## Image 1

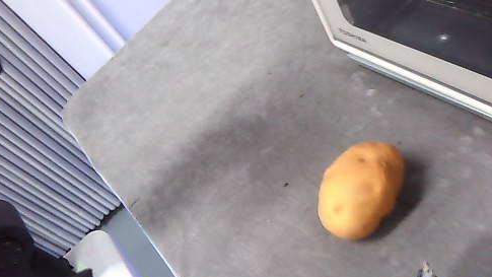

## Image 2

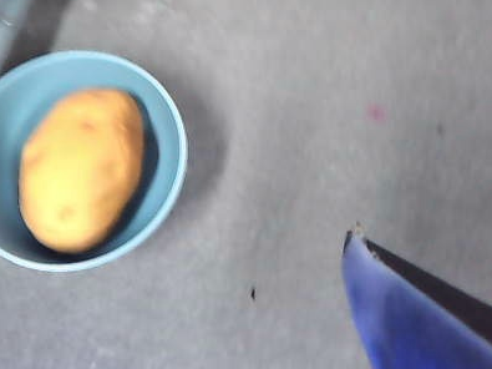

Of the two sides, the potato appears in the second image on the left.
